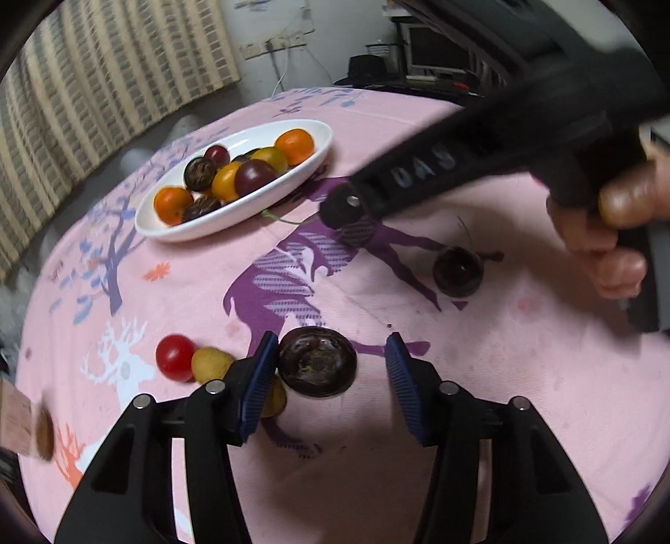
Input: In three-dimensional space, how far apart are the spot at pixel (x=215, y=78) and the spot at pixel (x=264, y=487)?
A. 54 cm B. 113 cm
Output: B
Input: Could you check if the spot at pixel (x=476, y=217) is closer to the camera than 30 cm?
A. No B. Yes
Output: B
Input: what is distance of the spot at pixel (x=265, y=336) to the camera
A. 11 cm B. 6 cm
Output: A
Input: So how far away from us is the spot at pixel (x=264, y=487) in this picture?
A. 9 cm B. 4 cm
Output: A
Input: Of the two, the spot at pixel (x=215, y=78) and the spot at pixel (x=328, y=447), which one is farther back?
A. the spot at pixel (x=215, y=78) B. the spot at pixel (x=328, y=447)
Output: A
Input: Please report the distance between the lens and the spot at pixel (x=145, y=256).
A. 23 cm B. 16 cm
Output: A
Input: The spot at pixel (x=247, y=78): more than 53 cm from the lens or not?
A. Yes B. No
Output: A
